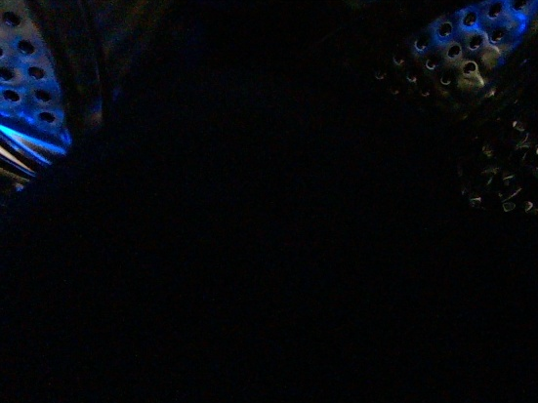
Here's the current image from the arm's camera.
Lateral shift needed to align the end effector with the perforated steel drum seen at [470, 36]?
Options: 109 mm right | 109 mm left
109 mm right
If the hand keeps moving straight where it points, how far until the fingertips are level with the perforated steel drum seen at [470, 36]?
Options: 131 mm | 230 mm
230 mm
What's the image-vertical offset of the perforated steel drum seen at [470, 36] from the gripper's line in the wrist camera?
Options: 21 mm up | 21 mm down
21 mm up
